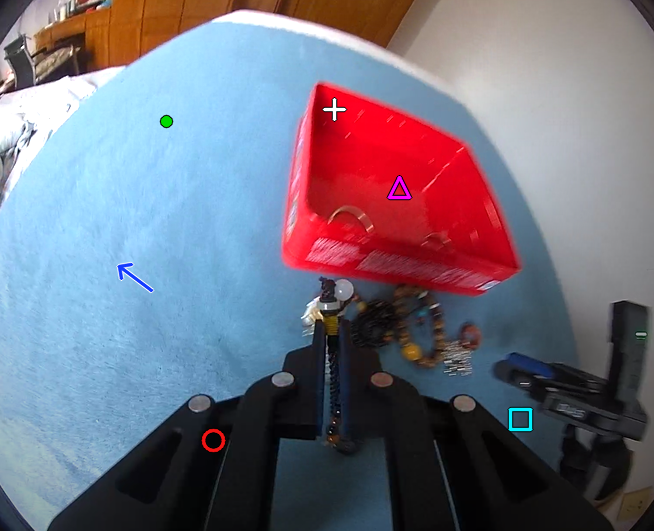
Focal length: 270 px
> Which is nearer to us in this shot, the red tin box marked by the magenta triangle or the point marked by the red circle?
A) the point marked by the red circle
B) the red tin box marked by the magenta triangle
A)
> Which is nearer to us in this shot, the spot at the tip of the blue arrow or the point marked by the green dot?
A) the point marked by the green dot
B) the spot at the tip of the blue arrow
B)
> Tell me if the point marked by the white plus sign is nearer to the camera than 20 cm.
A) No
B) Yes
A)
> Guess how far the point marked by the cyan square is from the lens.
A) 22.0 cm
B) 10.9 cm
A)
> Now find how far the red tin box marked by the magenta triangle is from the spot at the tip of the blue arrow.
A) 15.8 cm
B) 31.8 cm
B)
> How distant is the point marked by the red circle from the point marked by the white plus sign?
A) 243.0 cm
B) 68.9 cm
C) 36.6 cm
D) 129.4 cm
C)
